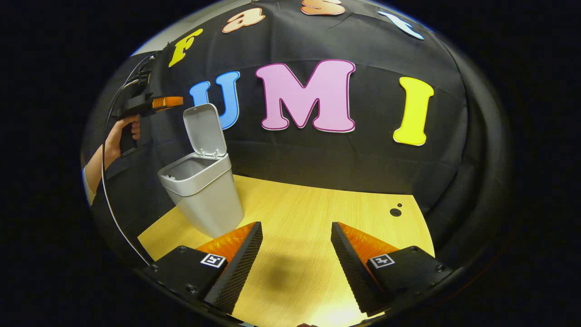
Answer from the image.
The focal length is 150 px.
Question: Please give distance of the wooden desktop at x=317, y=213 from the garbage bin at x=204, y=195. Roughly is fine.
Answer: 42 centimeters

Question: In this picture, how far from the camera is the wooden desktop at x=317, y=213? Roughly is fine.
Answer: 55 centimeters

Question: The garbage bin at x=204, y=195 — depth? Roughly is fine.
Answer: 34 centimeters

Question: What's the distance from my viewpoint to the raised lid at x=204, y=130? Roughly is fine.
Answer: 40 centimeters

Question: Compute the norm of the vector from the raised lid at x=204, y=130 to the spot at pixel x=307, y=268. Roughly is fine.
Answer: 59 centimeters

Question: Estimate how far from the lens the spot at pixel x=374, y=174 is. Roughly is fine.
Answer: 54 centimeters

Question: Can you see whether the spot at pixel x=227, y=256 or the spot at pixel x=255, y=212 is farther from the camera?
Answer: the spot at pixel x=255, y=212

